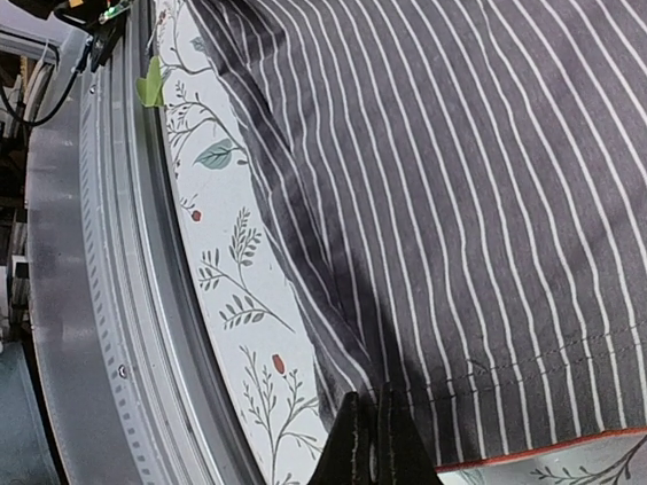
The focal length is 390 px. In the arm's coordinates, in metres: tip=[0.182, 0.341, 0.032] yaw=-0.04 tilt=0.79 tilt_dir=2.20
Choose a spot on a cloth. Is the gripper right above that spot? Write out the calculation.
Cloth: pixel (482, 163)
Where the gripper would land: (405, 389)
Gap right in the picture: about 0.024 m
Gap up in the picture: about 0.065 m
Picture right, in the arm's axes = (cos(yaw), sin(yaw)) = (cos(-0.04), sin(-0.04)) = (0.999, -0.040)
Picture up, in the arm's axes = (-sin(yaw), cos(yaw)) = (0.040, 0.999)
Move = gap right * picture right + gap up * picture up = 0.024 * (0.999, -0.040) + 0.065 * (0.040, 0.999) = (0.027, 0.064) m
New position = tip + move = (0.182, 0.341) + (0.027, 0.064) = (0.209, 0.405) m
Distance to move = sqrt(0.027^2 + 0.064^2) = 0.069 m
Lined up (within 0.02 m)? 0.069 >= 0.02, so no
